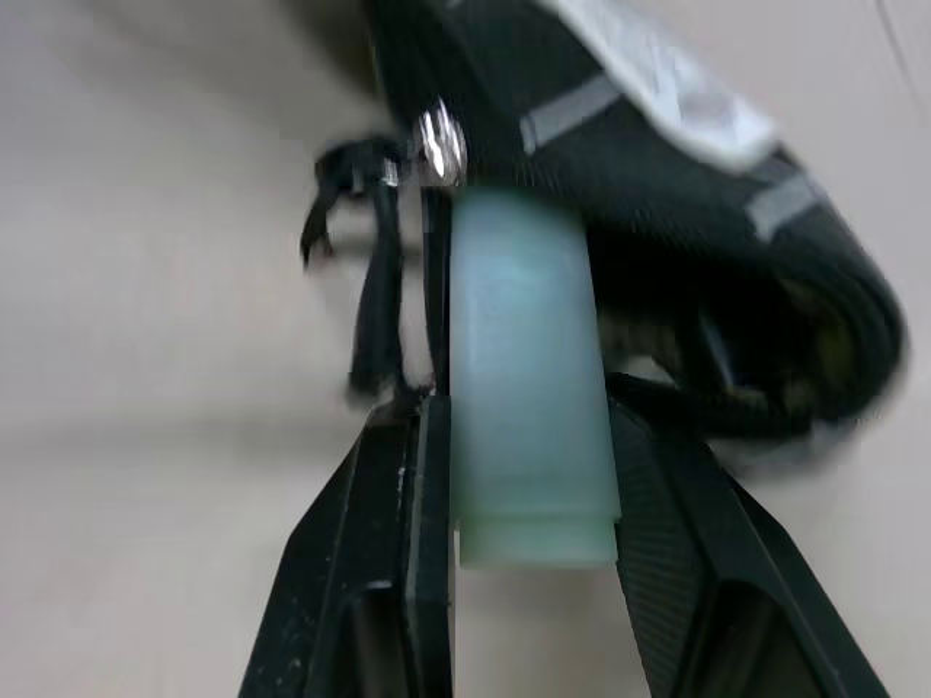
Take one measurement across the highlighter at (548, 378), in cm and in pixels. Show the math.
Physical span ≈ 2.2 cm
Edge pixels: (451, 380), (602, 377)
Apparent span = √((602 - 451)² + (380 - 377)²) = 151 px
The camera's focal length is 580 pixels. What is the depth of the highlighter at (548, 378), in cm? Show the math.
Distance from the camera = focal length · physical span / apparent span = 580 · 2.2 / 151 = 8.5 cm
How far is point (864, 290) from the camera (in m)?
0.08
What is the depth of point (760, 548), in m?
0.06
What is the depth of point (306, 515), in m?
0.06
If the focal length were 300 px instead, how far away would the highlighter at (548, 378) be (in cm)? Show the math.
Distance from the camera = focal length · physical span / apparent span = 300 · 2.2 / 151 = 4.4 cm
